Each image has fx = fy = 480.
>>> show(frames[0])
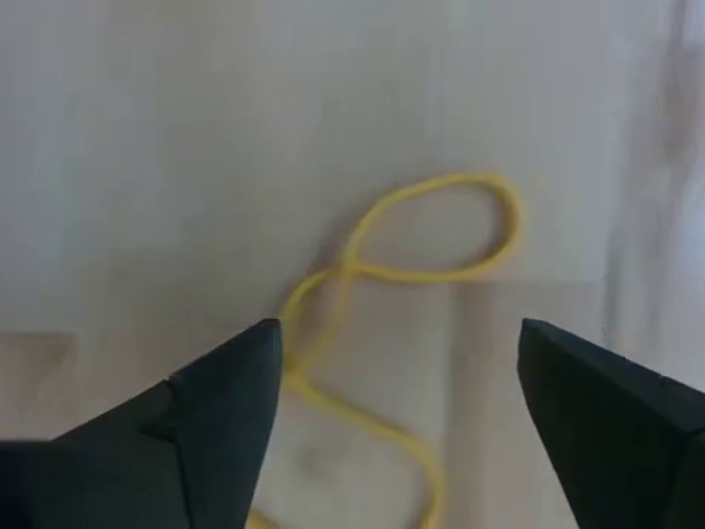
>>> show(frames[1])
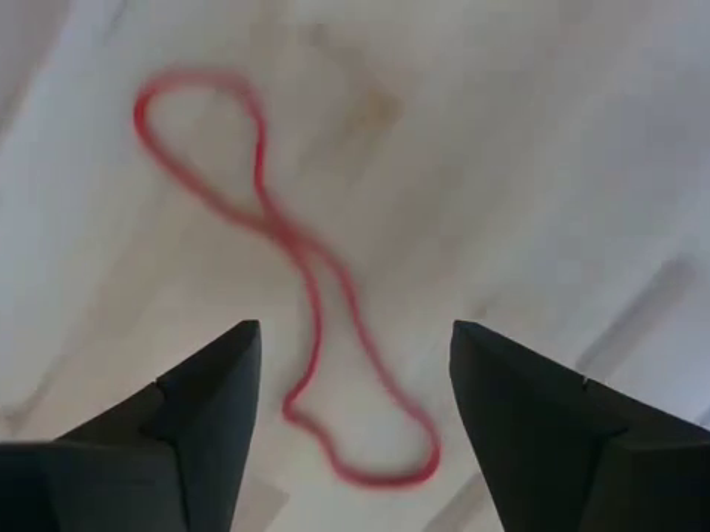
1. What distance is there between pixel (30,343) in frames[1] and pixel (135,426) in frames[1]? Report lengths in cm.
11.5
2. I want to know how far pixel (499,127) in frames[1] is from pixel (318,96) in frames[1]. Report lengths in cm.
4.9
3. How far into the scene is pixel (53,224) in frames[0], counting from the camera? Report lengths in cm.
10.7
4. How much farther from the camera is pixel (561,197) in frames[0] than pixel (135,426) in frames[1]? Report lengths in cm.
6.5
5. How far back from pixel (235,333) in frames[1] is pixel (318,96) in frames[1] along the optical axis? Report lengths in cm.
3.2
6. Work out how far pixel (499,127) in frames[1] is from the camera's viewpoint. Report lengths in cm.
13.1
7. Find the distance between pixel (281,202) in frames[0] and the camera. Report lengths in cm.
11.3
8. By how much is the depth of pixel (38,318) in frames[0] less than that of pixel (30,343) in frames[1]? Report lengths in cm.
3.7
